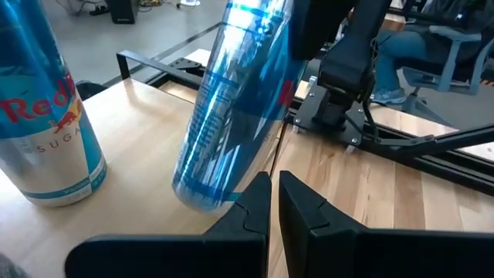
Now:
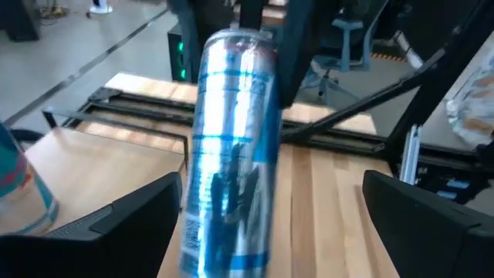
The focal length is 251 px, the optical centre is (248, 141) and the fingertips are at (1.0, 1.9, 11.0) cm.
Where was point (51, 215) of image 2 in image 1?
[93, 182]
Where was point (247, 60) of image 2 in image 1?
out of view
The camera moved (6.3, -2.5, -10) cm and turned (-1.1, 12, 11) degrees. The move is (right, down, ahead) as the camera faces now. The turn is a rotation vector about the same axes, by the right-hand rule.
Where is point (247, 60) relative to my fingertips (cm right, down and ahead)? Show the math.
In image 1: out of view, so can't triangulate
Estimated depth ~ 13.7 cm
Right of the camera = (x - centre x) * depth / focal length = (247 - 248) * 13.7 / 251 = -0.1 cm
Down from the camera = (y - centre y) * depth / focal length = (60 - 141) * 13.7 / 251 = -4.4 cm
Offset = (right, down, depth) - fingertips = (-0.1, -4.4, 13.7) - (1.0, 1.9, 11.0) = (-1.1, -6.3, 2.7) cm
Would closing now pinch that exact spot? no
